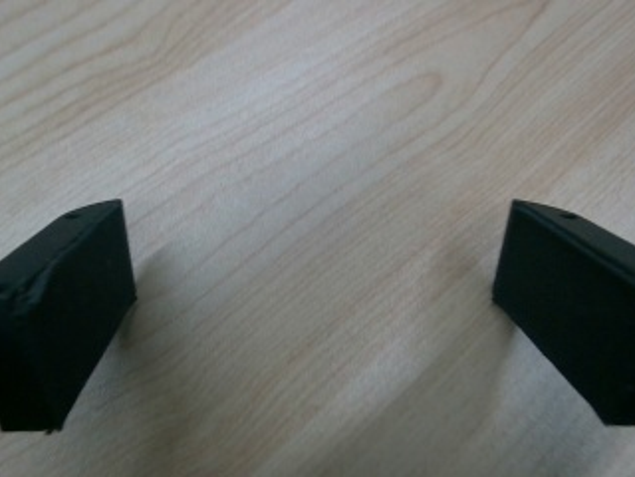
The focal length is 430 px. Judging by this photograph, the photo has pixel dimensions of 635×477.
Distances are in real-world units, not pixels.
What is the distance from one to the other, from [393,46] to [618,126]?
66 millimetres

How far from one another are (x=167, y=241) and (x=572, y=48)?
0.130 metres

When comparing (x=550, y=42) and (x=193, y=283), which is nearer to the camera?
(x=193, y=283)

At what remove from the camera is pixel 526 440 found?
0.310 ft

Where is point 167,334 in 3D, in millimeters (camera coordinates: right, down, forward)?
(-34, 22, 96)

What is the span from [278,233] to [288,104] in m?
0.038

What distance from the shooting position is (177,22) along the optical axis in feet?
0.413

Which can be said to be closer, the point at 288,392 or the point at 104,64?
the point at 288,392

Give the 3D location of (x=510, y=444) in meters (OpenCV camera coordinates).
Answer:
(0.041, 0.044, 0.094)

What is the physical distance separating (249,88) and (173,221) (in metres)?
0.044

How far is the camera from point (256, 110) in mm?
117

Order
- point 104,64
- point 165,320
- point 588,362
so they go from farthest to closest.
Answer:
point 104,64, point 165,320, point 588,362

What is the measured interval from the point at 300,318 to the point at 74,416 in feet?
0.174

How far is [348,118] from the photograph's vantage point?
11.8 cm

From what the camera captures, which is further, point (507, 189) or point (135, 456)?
point (507, 189)

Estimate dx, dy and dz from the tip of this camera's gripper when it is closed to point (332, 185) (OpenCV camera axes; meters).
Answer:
(0.006, -0.009, 0.003)

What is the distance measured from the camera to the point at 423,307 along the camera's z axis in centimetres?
10.2

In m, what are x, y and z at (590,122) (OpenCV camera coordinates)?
(0.075, -0.032, 0.124)

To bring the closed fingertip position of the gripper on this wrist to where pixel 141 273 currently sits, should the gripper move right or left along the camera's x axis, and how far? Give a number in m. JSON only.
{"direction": "left", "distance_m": 0.040}

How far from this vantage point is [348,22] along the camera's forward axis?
0.130 metres

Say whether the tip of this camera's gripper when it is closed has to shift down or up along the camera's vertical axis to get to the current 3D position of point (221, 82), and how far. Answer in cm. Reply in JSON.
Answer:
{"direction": "up", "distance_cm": 3.9}

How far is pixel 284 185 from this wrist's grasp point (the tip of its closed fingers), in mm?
11

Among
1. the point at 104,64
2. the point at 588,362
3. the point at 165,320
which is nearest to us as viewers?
the point at 588,362

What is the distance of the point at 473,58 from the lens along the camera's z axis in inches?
5.07

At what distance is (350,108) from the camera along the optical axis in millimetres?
119

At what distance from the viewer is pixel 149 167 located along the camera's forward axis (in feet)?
0.358

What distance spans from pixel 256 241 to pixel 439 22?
8.9 cm
